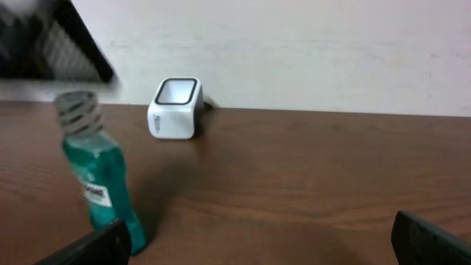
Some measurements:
If air were blown at the green bottle @ (101, 189) from the photo's middle outward, which way would the green bottle @ (101, 189) be pushed, left or right? Answer in JSON. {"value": "left"}
Would the horizontal pixel coordinate of the centre be larger than that of the green bottle @ (101, 189)? Answer in JSON. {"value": "yes"}
